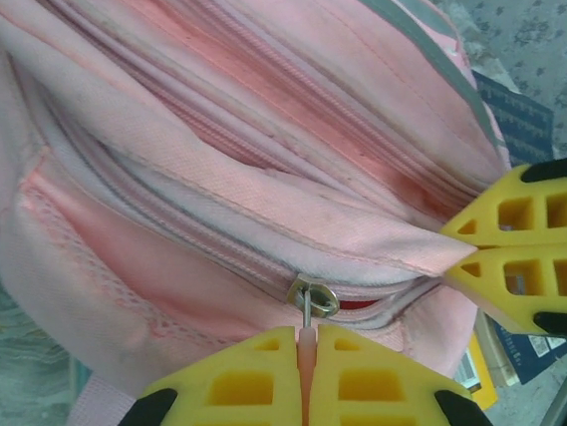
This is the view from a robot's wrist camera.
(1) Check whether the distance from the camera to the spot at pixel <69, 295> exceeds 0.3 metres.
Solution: No
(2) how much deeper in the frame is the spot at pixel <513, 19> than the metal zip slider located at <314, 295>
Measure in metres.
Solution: 0.487 metres
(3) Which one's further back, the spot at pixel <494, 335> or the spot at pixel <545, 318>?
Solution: The spot at pixel <494, 335>
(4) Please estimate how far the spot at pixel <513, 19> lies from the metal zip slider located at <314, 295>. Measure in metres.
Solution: 0.682 metres
